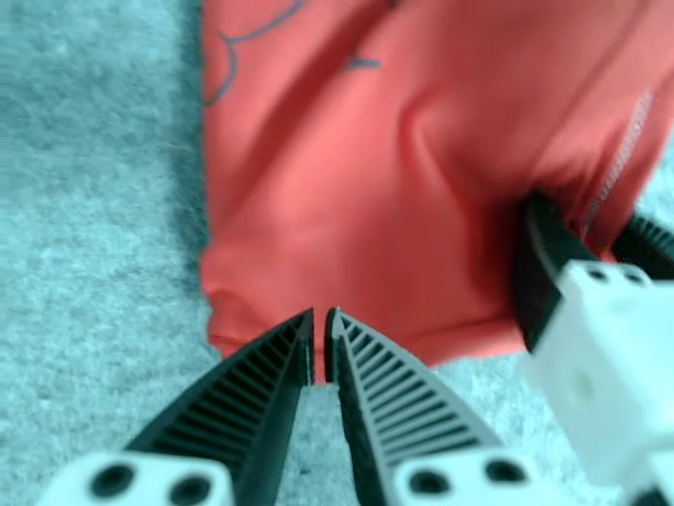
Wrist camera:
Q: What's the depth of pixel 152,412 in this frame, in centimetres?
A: It's 19.7 cm away.
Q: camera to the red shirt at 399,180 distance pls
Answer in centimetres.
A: That's 17.5 cm.
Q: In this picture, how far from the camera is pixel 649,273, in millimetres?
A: 151 mm from the camera.
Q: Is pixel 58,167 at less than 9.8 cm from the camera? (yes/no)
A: no
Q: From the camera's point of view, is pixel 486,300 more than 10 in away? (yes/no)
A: no
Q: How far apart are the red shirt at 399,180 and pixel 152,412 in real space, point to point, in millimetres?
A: 137 mm or so.
